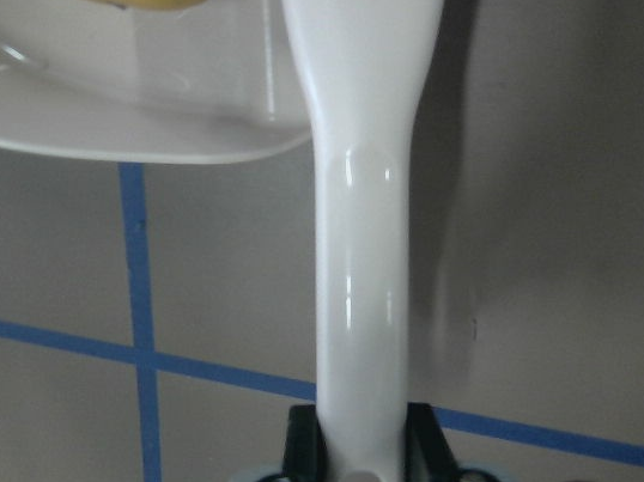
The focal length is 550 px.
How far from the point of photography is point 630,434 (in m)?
0.212

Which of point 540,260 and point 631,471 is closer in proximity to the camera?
point 540,260

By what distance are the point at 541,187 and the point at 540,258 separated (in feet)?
0.086

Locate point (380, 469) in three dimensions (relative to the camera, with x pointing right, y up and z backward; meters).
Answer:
(0.015, -0.059, -0.143)

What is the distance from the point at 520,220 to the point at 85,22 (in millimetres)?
165

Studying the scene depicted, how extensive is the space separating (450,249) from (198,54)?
111mm

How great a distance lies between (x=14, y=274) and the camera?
0.242 metres

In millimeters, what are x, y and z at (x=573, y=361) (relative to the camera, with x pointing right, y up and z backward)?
(93, -45, -205)

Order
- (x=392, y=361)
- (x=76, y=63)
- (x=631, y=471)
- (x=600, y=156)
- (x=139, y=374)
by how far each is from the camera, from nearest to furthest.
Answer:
(x=392, y=361) → (x=600, y=156) → (x=76, y=63) → (x=631, y=471) → (x=139, y=374)

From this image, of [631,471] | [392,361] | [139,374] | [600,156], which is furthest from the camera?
[139,374]

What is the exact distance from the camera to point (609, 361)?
0.202 m

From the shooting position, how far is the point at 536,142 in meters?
0.178

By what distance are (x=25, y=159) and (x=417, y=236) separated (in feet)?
0.508

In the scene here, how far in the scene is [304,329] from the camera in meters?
0.223

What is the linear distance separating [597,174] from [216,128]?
0.126m

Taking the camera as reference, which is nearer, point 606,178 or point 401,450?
point 401,450

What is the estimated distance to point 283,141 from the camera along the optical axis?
0.599 ft

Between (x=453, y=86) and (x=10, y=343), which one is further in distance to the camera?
(x=10, y=343)

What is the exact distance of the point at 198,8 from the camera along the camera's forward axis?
0.181m

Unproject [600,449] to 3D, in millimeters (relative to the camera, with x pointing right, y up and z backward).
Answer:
(109, -82, -217)

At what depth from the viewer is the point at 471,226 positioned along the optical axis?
193 millimetres

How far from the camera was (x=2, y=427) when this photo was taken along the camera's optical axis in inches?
11.15

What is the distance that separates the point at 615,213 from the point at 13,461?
308 mm
